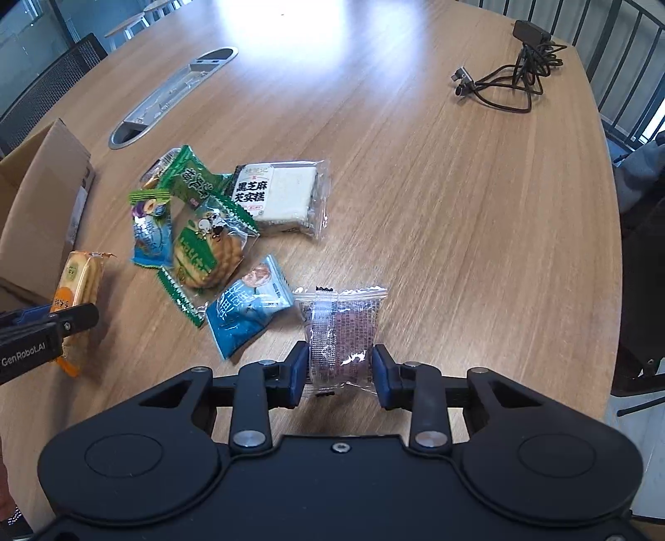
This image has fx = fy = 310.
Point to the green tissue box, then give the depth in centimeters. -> Not visible.
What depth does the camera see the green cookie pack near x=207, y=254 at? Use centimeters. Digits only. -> 19.2
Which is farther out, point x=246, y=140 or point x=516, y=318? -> point x=246, y=140
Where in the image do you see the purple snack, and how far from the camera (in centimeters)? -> x=345, y=328, 14.0cm
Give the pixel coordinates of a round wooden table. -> x=458, y=208
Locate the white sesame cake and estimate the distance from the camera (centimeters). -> x=279, y=196, 21.9cm
